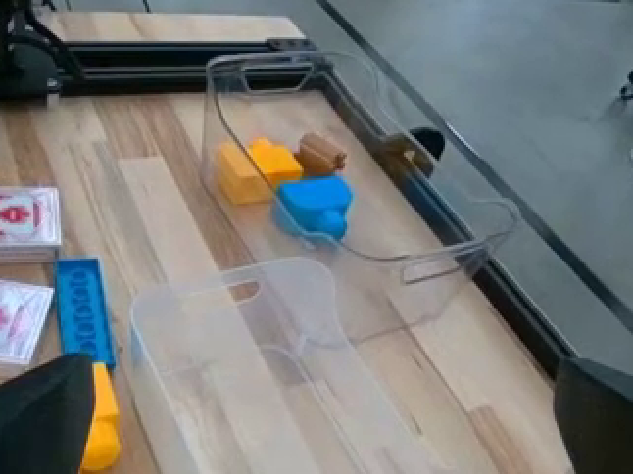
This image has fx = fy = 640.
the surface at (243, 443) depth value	16.0 in
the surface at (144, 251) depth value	19.9 in
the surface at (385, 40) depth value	124.4 in
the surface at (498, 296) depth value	22.7 in
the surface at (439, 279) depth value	19.1 in
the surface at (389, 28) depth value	128.9 in
